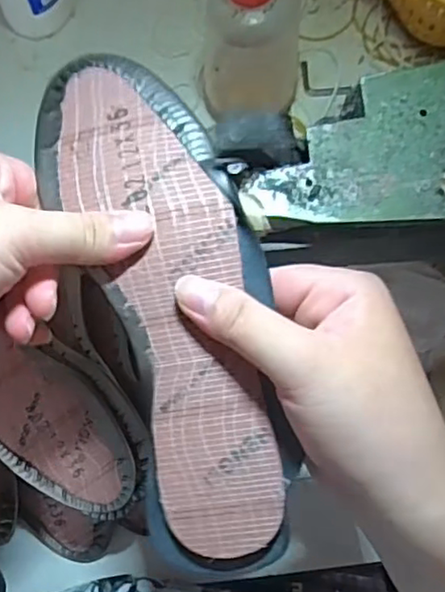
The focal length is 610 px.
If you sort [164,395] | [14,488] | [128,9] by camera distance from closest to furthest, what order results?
[164,395] → [14,488] → [128,9]

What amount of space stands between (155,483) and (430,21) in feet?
1.145

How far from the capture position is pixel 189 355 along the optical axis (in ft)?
0.866

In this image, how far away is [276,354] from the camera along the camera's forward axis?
0.239 metres

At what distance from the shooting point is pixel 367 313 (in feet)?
0.823

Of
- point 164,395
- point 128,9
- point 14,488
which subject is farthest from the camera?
point 128,9

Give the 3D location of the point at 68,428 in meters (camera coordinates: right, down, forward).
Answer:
(-0.094, 0.082, 0.360)

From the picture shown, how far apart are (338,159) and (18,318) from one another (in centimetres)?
15.0

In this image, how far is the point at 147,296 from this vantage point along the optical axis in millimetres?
264

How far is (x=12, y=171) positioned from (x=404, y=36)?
33.4 centimetres

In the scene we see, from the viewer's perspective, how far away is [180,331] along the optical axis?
264 millimetres

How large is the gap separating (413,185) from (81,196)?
138 mm

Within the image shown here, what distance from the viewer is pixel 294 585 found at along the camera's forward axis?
0.437 m

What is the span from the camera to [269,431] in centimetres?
25.9

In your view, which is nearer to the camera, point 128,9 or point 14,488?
point 14,488

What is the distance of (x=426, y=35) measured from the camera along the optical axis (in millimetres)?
459

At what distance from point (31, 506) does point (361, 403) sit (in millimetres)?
271

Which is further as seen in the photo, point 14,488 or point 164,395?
point 14,488

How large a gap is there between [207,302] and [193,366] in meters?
0.030

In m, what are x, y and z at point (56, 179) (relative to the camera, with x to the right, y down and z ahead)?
(-0.074, -0.050, 0.277)

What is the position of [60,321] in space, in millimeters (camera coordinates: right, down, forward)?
(-108, 18, 400)

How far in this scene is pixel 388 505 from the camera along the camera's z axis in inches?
9.21
